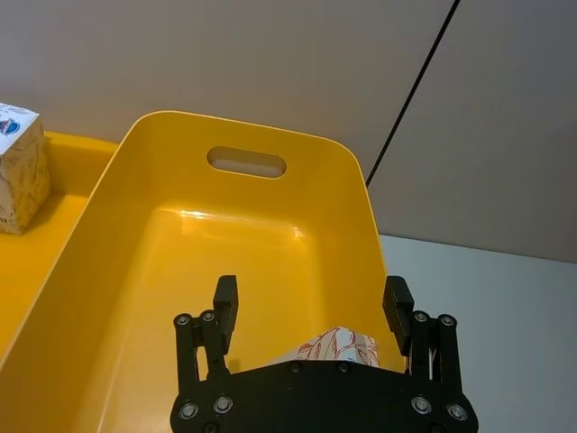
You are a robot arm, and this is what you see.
Check which of point <435, 224> and point <499, 414> is farther from the camera.
The more distant is point <435, 224>.

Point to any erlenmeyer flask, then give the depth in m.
I can't find the erlenmeyer flask in this picture.

depth of point <206, 301>
Measure in m.
Point <206, 301> sits about 0.33 meters away.

Can you see the yellow bin? Reply YES or NO.
YES

